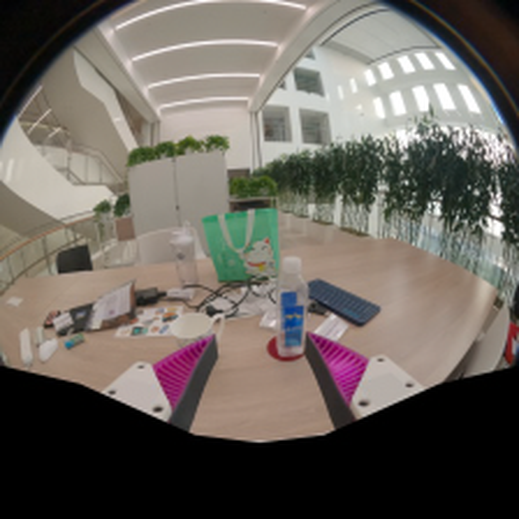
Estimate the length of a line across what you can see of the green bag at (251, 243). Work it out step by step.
Real span ≈ 24.3 cm
Edge pixels: (211, 250), (275, 240)
Span in the image = √((275 - 211)² + (250 - 240)²) = 65 px
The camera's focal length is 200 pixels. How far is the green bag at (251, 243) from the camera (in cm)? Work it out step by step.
Distance from the camera = focal length · real span / span in the image = 200 · 24.3 / 65 = 74.8 cm
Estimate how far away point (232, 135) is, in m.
7.120
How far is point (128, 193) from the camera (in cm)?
263.7
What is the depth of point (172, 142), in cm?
258.6
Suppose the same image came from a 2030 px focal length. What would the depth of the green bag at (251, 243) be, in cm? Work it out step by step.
Distance from the camera = focal length · real span / span in the image = 2030 · 24.3 / 65 = 758.9 cm
